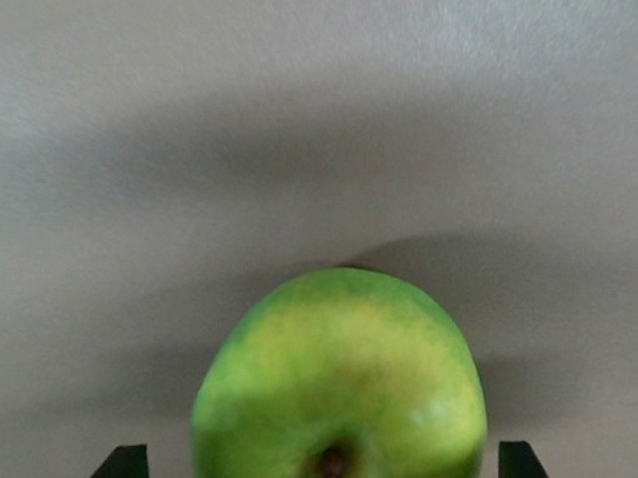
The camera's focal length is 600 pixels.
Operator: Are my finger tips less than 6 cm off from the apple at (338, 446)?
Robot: yes
